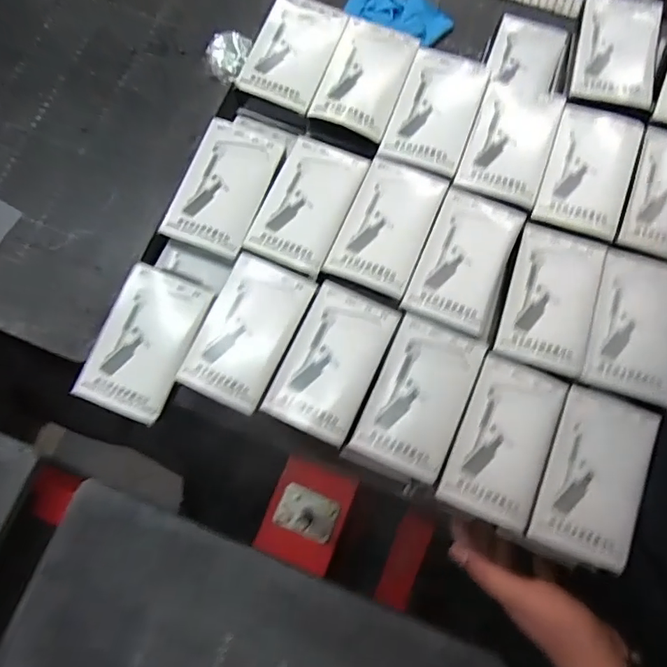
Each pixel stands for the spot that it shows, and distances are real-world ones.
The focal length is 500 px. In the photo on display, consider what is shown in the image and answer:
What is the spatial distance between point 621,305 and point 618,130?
0.157 m

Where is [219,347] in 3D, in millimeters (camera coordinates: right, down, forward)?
(-90, 11, 391)

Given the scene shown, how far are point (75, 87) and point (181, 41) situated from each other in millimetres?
141

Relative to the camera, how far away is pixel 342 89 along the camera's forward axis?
1.433ft

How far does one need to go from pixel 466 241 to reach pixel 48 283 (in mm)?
451

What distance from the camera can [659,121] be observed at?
0.426 m

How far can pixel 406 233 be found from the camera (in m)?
0.407

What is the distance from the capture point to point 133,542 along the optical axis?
47.4cm

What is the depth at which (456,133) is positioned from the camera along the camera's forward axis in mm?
427

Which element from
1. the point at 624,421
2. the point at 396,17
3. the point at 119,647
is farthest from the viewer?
the point at 396,17

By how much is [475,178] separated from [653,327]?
18.4 centimetres

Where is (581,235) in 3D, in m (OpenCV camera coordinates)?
(0.204, -0.081, 0.408)

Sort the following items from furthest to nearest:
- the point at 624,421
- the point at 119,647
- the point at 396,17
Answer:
1. the point at 396,17
2. the point at 119,647
3. the point at 624,421

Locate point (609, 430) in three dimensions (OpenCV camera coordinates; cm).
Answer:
(20.6, 7.2, 37.1)

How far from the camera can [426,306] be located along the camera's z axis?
1.294ft

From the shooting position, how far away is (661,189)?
414mm

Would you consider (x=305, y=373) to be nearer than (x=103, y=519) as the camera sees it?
Yes

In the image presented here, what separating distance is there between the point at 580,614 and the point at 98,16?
2.677 feet

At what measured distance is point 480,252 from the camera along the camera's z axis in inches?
15.79

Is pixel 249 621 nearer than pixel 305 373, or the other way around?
pixel 305 373

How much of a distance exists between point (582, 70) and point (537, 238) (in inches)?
6.42

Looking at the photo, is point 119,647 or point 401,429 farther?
point 119,647

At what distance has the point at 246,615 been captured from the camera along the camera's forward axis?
1.564 feet
